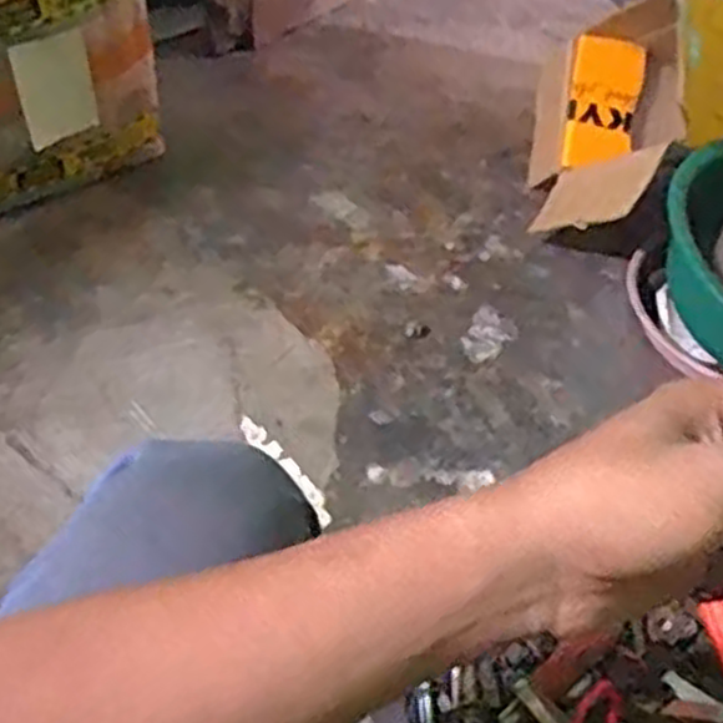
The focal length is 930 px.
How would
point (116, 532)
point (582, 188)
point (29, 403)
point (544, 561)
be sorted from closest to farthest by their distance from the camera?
1. point (544, 561)
2. point (116, 532)
3. point (29, 403)
4. point (582, 188)

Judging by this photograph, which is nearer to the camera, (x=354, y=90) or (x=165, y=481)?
(x=165, y=481)

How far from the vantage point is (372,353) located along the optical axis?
1.121m

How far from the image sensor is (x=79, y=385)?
40.95 inches

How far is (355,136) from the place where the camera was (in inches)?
53.91

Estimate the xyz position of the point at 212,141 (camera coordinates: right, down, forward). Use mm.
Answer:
(-220, -323, 1354)

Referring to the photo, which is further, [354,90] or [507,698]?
[354,90]

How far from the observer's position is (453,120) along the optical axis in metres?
1.393

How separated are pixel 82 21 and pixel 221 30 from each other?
43.1 cm

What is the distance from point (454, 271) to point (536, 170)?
0.651 ft

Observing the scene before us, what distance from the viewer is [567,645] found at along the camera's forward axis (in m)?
0.804

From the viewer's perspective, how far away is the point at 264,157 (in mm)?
1336

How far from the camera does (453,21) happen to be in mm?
1589

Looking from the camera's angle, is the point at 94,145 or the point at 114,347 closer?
the point at 114,347

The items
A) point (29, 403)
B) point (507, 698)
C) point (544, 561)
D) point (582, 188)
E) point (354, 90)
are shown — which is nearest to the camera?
point (544, 561)

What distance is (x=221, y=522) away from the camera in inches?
15.40

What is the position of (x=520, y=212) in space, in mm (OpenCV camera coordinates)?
(215, -204, 1292)

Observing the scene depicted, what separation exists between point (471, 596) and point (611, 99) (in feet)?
3.586

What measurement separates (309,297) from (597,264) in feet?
1.258

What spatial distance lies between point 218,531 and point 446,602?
0.119 m

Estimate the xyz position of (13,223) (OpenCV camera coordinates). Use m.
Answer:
(-0.466, -0.184, 1.216)

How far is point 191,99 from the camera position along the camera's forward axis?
4.673ft

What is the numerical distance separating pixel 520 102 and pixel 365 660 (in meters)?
1.246
